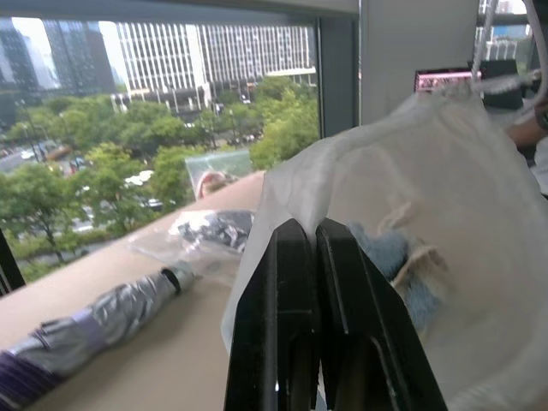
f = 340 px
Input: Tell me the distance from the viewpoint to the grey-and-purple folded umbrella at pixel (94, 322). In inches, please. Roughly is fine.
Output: 11 in
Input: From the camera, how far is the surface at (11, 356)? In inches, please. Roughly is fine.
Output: 10 in
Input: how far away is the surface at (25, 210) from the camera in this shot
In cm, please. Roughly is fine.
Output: 90 cm
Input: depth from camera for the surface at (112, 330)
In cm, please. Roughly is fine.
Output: 29 cm
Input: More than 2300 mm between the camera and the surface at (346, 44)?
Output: no
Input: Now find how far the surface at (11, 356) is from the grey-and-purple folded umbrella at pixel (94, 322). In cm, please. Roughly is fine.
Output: 6 cm
